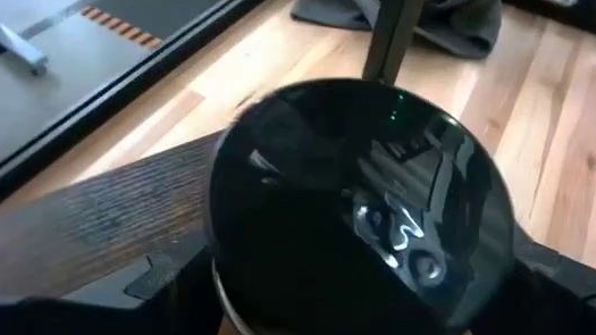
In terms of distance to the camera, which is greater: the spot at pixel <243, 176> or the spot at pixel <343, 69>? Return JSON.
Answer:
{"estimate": "spot at pixel <343, 69>"}
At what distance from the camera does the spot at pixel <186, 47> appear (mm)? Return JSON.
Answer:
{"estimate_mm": 389}
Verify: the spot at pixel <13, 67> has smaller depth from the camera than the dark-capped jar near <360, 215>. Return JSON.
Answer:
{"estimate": false}
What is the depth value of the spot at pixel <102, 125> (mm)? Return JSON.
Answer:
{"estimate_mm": 336}
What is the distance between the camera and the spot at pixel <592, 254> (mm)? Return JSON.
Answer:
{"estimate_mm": 292}
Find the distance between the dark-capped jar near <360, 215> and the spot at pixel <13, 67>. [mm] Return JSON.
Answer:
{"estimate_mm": 1913}
